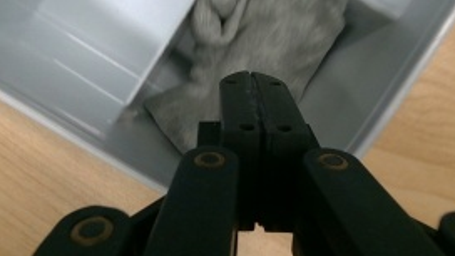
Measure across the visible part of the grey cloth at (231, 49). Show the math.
Physical size ≈ 5.1 cm
Endpoints: (191, 26), (301, 89)
Apparent size = √((301 - 191)² + (89 - 26)²) = 127 px
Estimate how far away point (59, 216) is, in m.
0.179
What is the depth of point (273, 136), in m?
0.076
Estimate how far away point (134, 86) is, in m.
0.161
